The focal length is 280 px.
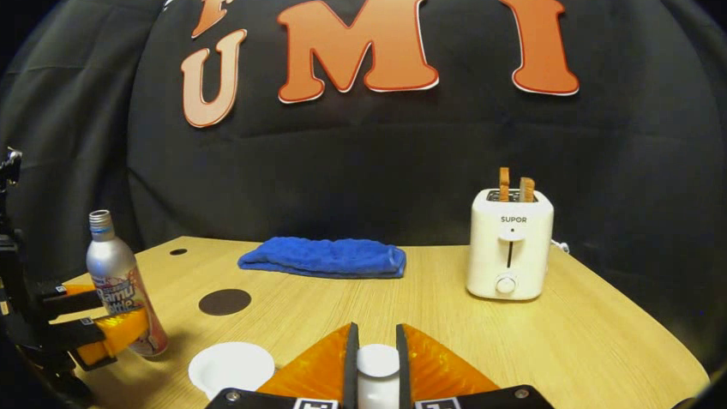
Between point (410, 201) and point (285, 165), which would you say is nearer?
point (410, 201)

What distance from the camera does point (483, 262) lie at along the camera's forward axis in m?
0.364

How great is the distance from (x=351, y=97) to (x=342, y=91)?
0.085ft

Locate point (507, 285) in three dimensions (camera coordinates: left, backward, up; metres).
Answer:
(-0.202, -0.334, -0.131)

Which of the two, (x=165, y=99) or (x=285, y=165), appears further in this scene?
(x=165, y=99)

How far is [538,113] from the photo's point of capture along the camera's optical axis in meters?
0.436

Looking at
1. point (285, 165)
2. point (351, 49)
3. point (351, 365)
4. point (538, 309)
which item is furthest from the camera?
point (285, 165)

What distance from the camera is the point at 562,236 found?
0.500 m

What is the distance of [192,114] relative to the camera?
70.8 centimetres

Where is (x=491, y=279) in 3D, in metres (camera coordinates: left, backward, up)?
(-0.186, -0.355, -0.125)

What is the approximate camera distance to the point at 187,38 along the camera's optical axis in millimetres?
662

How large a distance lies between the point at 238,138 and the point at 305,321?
1.839 ft

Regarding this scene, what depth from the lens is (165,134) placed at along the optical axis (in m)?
0.760

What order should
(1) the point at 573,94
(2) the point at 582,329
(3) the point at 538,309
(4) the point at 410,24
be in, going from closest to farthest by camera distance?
(2) the point at 582,329 → (3) the point at 538,309 → (1) the point at 573,94 → (4) the point at 410,24

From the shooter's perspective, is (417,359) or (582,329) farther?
(582,329)

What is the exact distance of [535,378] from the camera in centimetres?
18.3

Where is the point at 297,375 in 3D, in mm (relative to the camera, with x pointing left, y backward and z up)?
(29, -95, -84)

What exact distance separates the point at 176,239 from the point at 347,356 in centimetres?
95.7

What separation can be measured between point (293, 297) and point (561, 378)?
0.418 meters

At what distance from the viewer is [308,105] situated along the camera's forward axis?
1.939 ft

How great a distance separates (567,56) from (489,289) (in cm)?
54.2

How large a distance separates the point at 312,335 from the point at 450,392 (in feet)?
0.940

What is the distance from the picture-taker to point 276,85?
0.599m
